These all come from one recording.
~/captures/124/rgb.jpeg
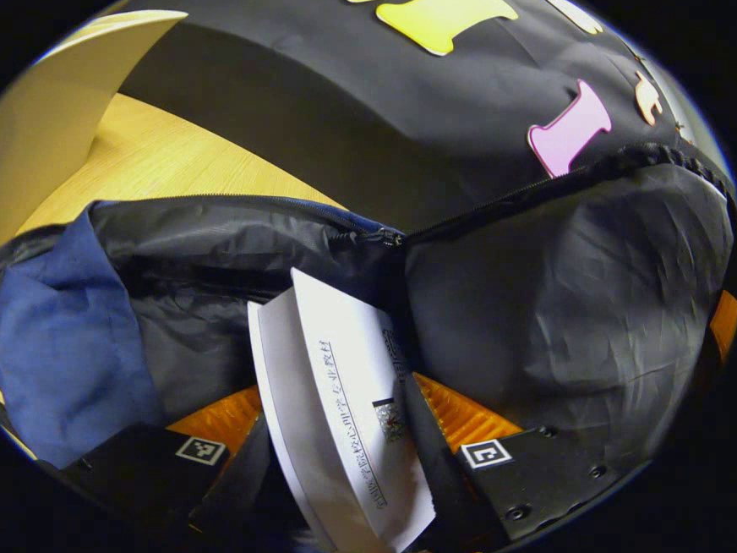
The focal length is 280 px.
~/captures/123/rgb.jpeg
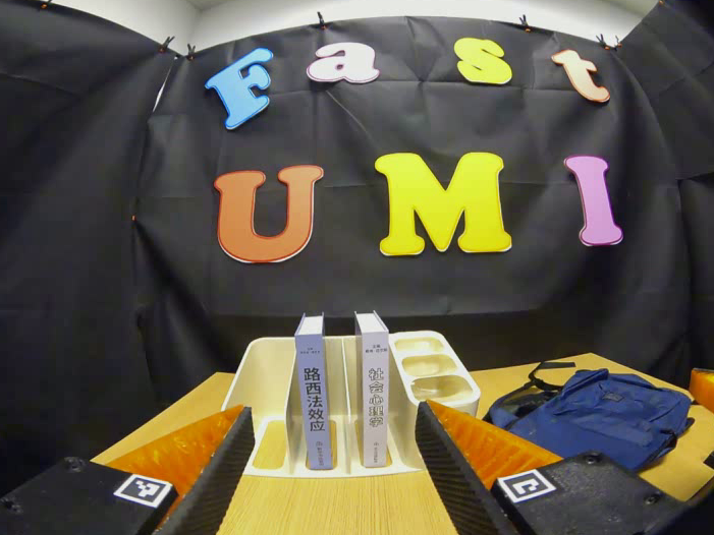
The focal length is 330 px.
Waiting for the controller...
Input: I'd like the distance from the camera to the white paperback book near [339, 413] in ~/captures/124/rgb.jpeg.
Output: 3.5 inches
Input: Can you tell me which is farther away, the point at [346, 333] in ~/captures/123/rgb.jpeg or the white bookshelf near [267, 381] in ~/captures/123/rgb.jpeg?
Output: The point at [346, 333] in ~/captures/123/rgb.jpeg
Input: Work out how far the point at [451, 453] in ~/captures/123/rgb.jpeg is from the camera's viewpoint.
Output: 3.7 inches
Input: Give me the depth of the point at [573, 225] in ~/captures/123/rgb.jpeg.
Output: 28.1 inches
